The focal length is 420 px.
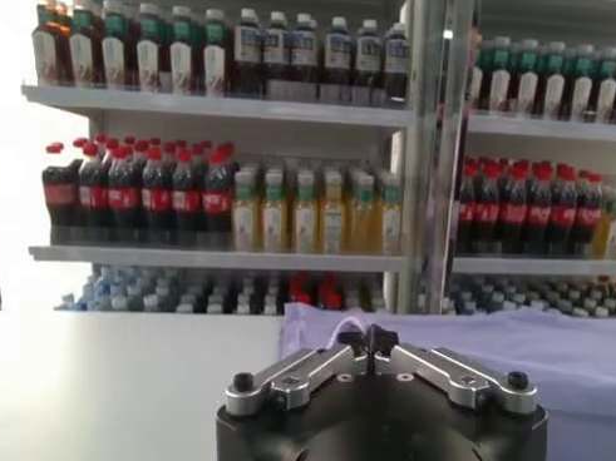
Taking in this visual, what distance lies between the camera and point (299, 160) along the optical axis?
1263 mm

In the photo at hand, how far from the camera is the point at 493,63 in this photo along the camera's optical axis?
100.4 centimetres

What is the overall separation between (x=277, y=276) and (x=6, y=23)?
127.8 centimetres

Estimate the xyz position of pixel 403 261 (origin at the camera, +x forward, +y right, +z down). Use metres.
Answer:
(1.011, 0.237, 0.076)

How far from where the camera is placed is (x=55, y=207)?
1004 mm

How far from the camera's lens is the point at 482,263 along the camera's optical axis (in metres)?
1.024

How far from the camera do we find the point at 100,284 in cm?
118.6

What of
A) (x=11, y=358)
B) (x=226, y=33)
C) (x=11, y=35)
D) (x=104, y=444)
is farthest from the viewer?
(x=11, y=35)

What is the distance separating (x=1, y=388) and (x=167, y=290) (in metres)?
0.797

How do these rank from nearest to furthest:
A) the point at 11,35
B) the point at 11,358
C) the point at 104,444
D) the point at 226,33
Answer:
1. the point at 104,444
2. the point at 11,358
3. the point at 226,33
4. the point at 11,35

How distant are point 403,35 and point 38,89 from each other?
2.766ft

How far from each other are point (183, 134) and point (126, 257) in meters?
0.466

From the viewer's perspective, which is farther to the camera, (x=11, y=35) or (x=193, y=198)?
(x=11, y=35)

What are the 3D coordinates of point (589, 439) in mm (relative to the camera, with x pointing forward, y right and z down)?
(296, 216, 160)

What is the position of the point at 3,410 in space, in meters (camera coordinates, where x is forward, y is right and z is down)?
(0.324, -0.227, 0.134)

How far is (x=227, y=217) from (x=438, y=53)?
0.626 m

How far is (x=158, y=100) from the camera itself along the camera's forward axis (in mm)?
966

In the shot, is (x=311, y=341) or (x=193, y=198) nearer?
(x=311, y=341)

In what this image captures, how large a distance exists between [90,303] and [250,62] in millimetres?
729

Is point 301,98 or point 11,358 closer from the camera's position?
point 11,358

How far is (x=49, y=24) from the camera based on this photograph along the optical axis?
0.961 metres

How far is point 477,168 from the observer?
1.108 metres

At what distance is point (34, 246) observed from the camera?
1.008 m
